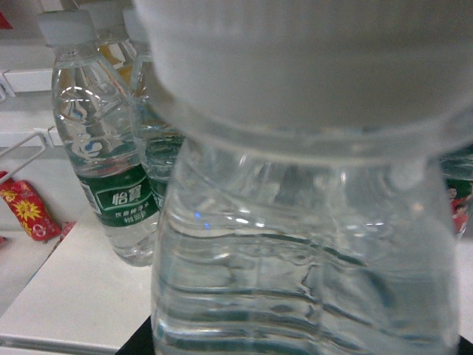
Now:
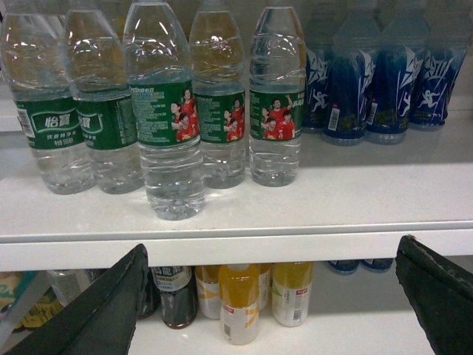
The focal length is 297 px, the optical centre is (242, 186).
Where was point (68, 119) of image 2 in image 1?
[139, 191]
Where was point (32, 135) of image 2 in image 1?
[99, 212]
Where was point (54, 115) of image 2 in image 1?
[122, 190]
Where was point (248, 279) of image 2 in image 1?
out of view
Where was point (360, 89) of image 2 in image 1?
out of view
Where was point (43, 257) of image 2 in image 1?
out of view
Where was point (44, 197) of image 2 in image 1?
[116, 267]
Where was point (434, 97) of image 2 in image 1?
out of view
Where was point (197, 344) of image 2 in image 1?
out of view
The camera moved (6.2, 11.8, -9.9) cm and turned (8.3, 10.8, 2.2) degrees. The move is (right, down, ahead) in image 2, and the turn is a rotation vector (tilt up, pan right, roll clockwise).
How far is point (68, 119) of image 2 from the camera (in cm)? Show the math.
Match in image 1: (139, 191)
Lens distortion: small
Without the rotation = (139, 191) rotated by (-8.3, -10.8, -2.2) degrees = (70, 243)
Parallax in y = 243 − 119 = 124 px
Pixels from centre = 243 − 186 = 57 px
Depth = (focal length × move down − pixels from centre × move ahead) ÷ parallax = (297 × 11.8 − 57 × (-9.9)) ÷ 124 = (3504.6 − (-564.3)) ÷ 124 = 4068.9 ÷ 124 = 32.8 cm
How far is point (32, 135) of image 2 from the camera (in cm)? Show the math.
Match in image 1: (99, 212)
Lens distortion: small
Without the rotation = (99, 212) rotated by (-8.3, -10.8, -2.2) degrees = (19, 270)
Parallax in y = 270 − 135 = 135 px
Pixels from centre = 270 − 186 = 84 px
Depth = (focal length × move down − pixels from centre × move ahead) ÷ parallax = (297 × 11.8 − 84 × (-9.9)) ÷ 135 = (3504.6 − (-831.6)) ÷ 135 = 4336.2 ÷ 135 = 32.1 cm
